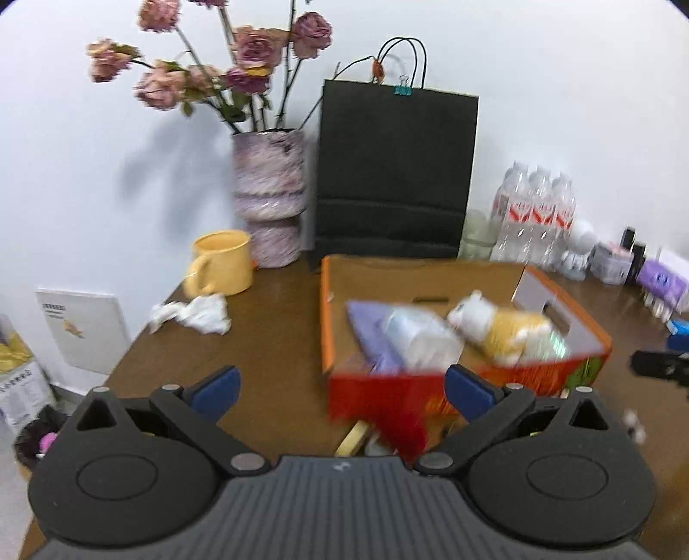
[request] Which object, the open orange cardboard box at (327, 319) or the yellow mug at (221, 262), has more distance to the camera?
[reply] It would be the yellow mug.
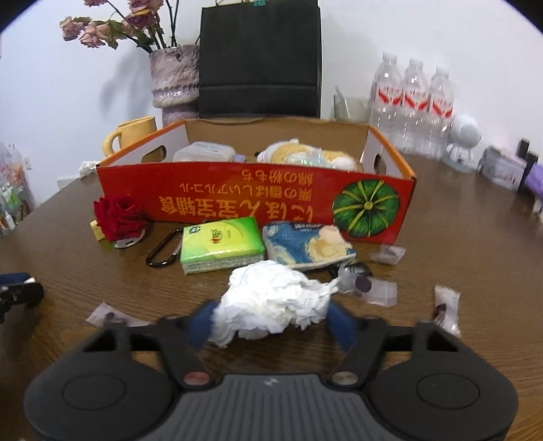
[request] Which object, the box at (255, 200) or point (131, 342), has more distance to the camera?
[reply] It would be the box at (255, 200).
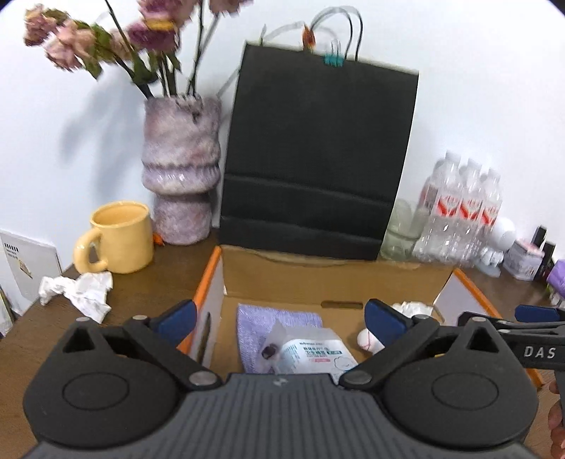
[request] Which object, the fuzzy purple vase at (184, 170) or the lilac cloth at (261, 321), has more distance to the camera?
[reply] It would be the fuzzy purple vase.
